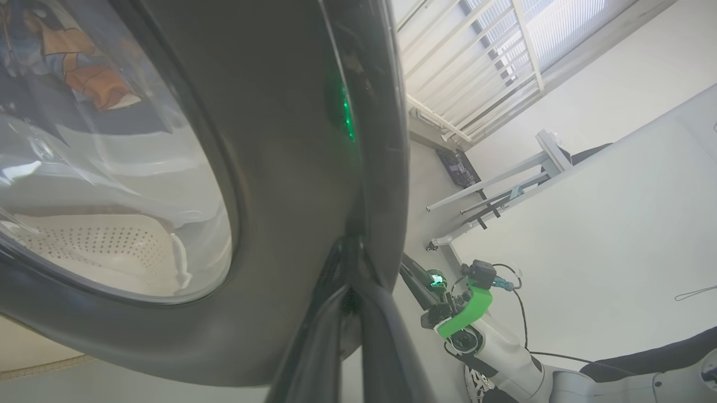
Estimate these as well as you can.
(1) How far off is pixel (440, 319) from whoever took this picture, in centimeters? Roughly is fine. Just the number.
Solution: 38
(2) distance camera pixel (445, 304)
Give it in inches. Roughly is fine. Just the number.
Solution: 15
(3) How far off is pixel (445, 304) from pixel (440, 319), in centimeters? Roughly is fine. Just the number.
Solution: 2
